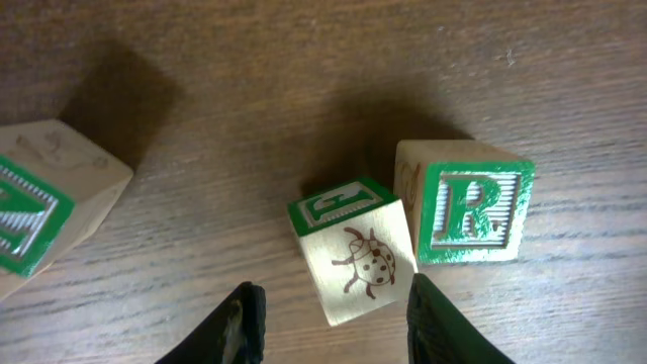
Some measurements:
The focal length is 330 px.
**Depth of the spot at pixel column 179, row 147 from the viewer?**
approx. 11.2 cm

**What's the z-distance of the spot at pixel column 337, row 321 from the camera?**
approx. 9.6 cm

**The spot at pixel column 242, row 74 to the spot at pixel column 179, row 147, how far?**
approx. 3.3 cm

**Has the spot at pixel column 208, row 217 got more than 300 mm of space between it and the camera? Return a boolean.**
false

